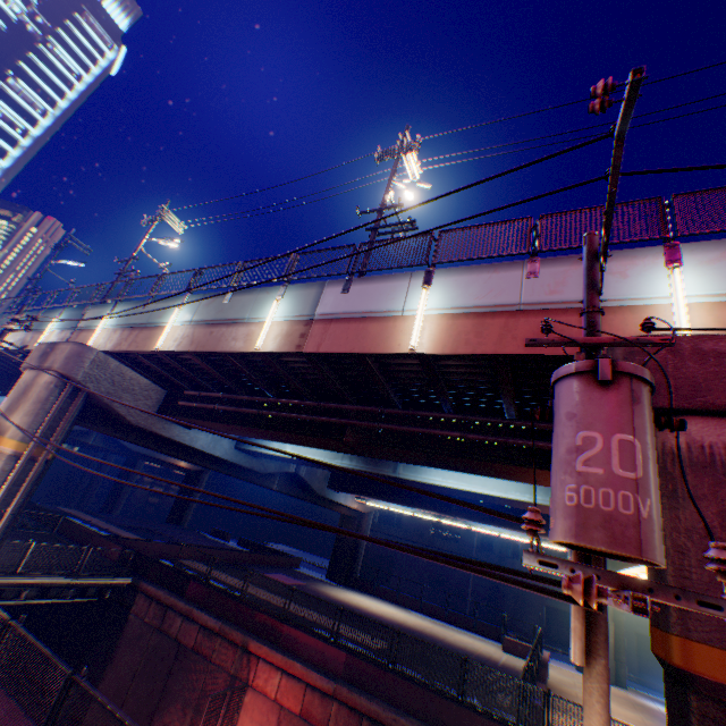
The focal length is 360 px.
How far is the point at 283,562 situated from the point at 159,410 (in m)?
26.6

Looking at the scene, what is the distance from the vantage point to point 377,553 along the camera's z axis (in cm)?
5066

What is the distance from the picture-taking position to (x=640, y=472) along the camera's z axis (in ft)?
9.48

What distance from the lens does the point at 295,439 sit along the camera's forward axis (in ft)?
47.6

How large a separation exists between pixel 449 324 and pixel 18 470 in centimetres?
1603

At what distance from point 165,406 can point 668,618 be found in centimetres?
1853

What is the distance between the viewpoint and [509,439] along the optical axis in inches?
386

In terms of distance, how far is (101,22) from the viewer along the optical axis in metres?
50.4

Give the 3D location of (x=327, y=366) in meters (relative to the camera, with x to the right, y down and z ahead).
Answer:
(-1.11, 0.12, 11.29)

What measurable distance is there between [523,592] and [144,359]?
42.6m

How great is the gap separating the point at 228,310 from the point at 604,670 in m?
12.7

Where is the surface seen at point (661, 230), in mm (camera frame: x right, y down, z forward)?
(6102, -2698, 7410)

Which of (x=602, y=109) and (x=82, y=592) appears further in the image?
(x=82, y=592)

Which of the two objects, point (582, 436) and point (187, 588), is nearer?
point (582, 436)

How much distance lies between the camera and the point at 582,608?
11.1 ft

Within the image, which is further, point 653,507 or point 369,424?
point 369,424

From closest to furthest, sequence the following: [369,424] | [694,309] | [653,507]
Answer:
[653,507], [694,309], [369,424]

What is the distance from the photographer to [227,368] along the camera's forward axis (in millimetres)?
13930

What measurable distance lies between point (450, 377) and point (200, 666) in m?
16.9

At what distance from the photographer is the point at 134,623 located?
18.1m

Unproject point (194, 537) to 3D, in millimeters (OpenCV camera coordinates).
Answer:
(-18475, 19098, 39812)

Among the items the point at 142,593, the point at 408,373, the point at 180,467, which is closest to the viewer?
the point at 408,373

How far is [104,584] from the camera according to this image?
18.3 meters
